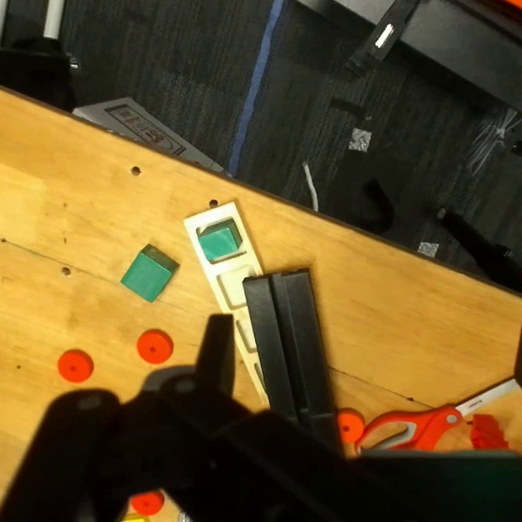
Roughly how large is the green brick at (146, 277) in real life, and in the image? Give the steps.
Physical size ≈ 4.7 cm
Edge pixels: (136, 292), (163, 253)
Size in the image = √((163 - 136)² + (292 - 253)²) = 47 px
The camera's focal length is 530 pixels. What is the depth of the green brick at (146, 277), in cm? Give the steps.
Distance from the camera = focal length × physical size / size in the image = 530 × 4.7 / 47 = 53.0 cm
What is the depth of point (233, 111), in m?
1.395
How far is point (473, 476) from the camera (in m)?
0.091
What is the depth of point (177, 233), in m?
0.532
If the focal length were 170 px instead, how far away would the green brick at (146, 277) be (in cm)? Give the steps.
Distance from the camera = focal length × physical size / size in the image = 170 × 4.7 / 47 = 17.0 cm
